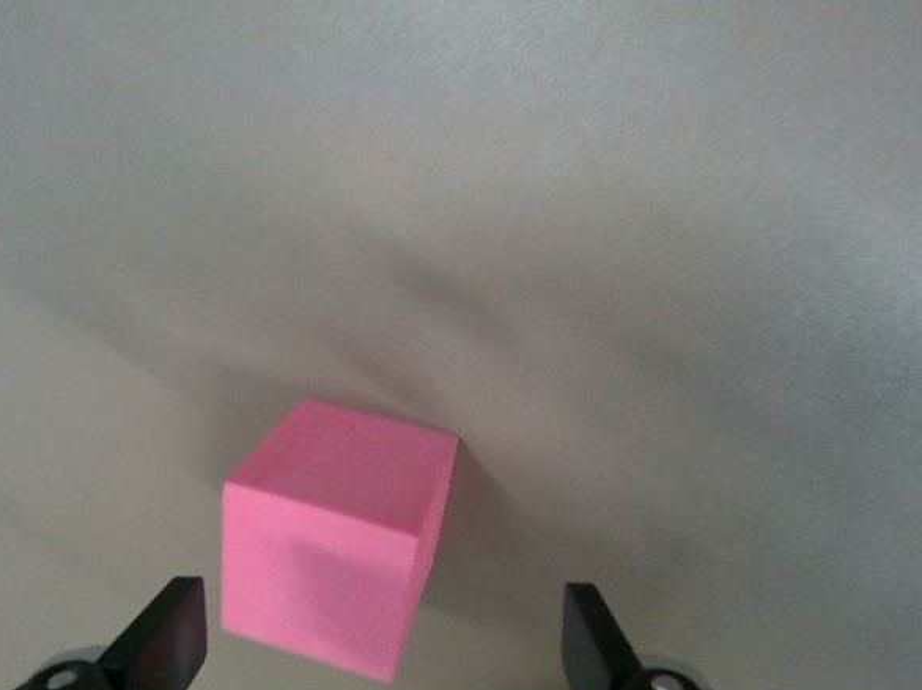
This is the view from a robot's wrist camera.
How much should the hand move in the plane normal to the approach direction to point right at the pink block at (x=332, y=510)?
left: 1.6 cm / up: 2.5 cm
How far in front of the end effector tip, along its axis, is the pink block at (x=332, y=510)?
approximately 1.2 cm
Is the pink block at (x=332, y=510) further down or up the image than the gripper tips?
up
